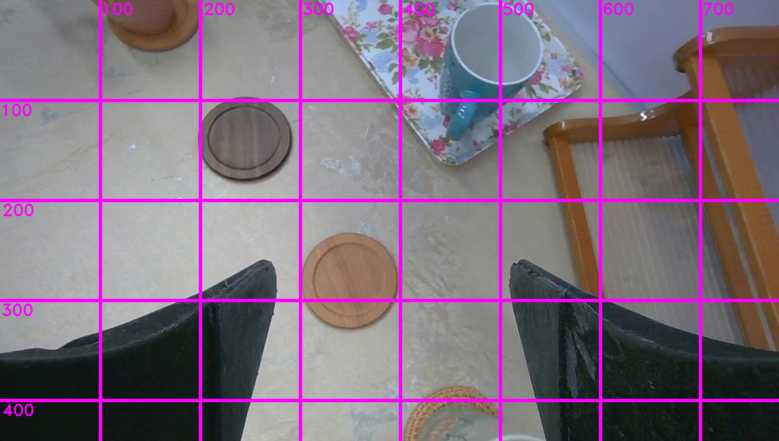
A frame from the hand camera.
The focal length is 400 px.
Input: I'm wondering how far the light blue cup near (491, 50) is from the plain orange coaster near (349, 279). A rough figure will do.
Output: 256 mm.
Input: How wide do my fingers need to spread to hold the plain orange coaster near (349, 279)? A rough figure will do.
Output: 90 mm.
